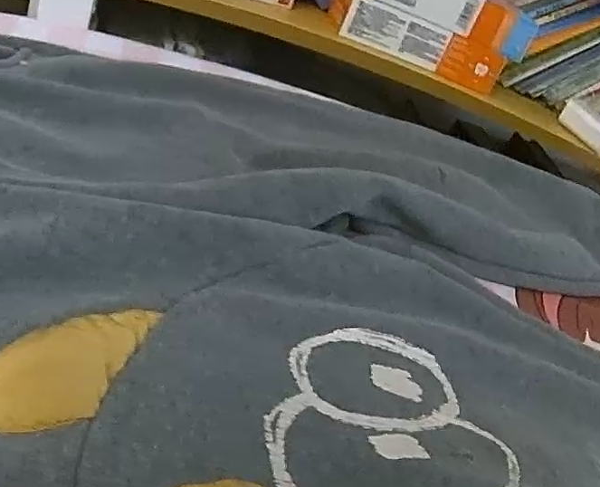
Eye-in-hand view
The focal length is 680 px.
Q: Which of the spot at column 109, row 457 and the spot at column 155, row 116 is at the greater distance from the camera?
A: spot at column 155, row 116
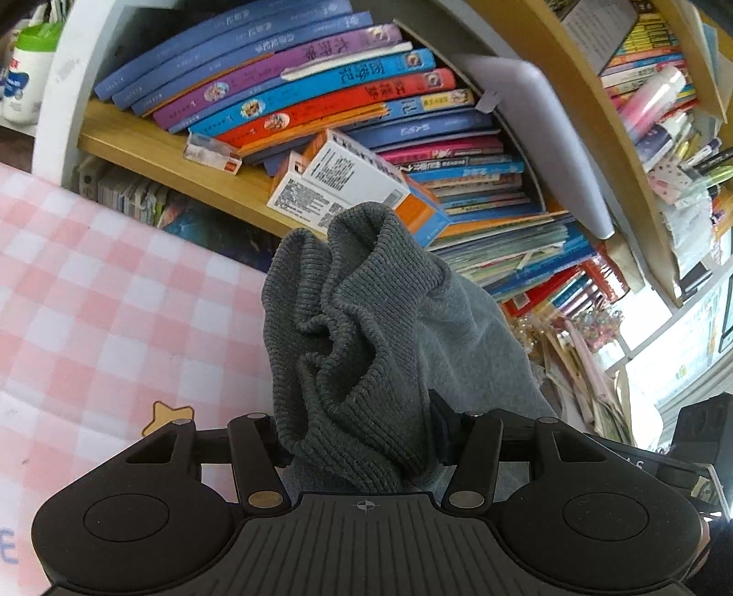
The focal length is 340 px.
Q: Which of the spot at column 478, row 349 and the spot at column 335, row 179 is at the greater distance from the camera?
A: spot at column 335, row 179
